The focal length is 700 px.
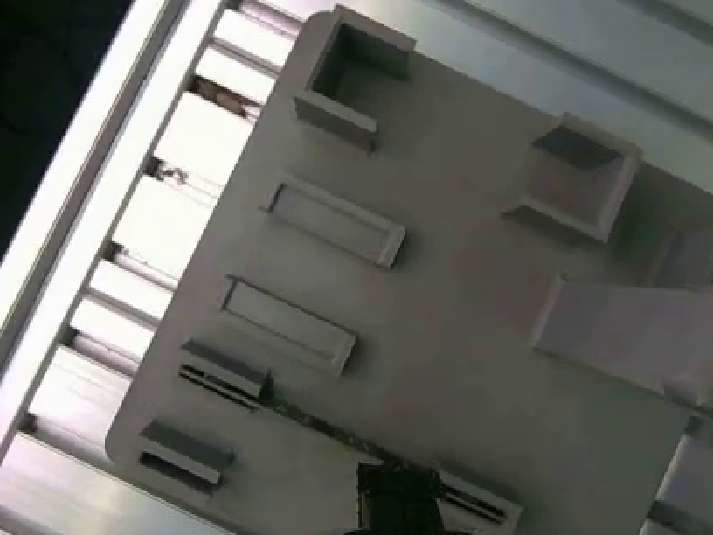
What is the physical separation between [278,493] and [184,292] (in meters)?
0.091

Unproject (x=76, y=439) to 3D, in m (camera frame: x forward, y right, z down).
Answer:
(0.294, -0.118, 0.072)

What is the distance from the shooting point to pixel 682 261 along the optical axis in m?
0.274

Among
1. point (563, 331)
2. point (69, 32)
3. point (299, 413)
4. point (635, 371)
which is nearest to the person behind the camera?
point (635, 371)

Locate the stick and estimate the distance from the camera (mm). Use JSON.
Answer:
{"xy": [303, 416], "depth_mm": 283}

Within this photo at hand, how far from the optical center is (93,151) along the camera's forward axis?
0.290 metres

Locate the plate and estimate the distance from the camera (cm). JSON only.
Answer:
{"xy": [497, 291], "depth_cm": 28.9}

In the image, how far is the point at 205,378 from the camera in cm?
26.4

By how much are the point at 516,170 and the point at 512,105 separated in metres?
0.027

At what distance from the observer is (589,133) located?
0.252 m

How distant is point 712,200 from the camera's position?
0.961 feet

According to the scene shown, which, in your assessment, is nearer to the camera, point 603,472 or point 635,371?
point 635,371

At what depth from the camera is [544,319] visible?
0.288 metres

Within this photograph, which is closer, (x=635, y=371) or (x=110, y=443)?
(x=635, y=371)

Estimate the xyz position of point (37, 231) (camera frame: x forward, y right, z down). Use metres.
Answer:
(0.289, -0.134, -0.015)

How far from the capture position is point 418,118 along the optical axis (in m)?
0.288

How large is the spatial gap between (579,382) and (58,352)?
21.9 cm

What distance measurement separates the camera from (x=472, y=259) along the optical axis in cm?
28.8

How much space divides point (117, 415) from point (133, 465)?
0.029m
